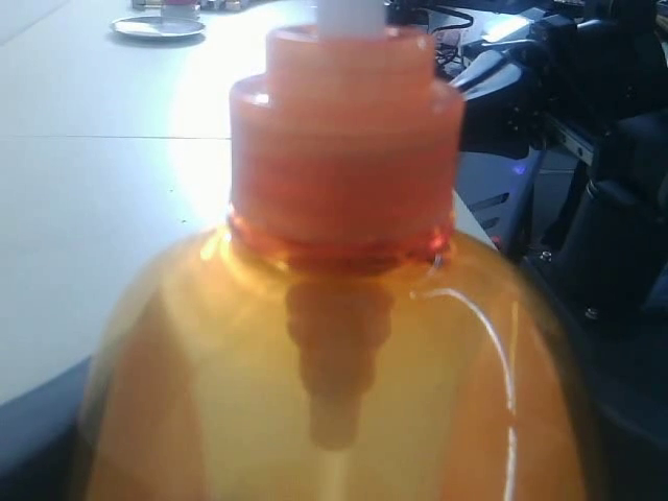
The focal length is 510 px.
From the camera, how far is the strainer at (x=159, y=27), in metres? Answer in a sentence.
Relative to the camera, the strainer at (x=159, y=27) sits at a depth of 1.078m.
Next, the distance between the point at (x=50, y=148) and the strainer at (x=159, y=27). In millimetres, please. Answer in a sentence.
The direct distance between the point at (x=50, y=148) and the strainer at (x=159, y=27) works out to 580mm.
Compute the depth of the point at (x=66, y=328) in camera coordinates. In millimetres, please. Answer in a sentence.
The point at (x=66, y=328) appears at a camera distance of 370mm.
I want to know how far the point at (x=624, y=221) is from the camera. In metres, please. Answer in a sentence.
The z-distance from the camera to the point at (x=624, y=221) is 0.342m.
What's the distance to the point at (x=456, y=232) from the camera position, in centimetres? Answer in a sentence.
From the lens, the point at (x=456, y=232) is about 49.6cm away.
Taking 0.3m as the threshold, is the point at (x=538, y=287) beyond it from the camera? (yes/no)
yes
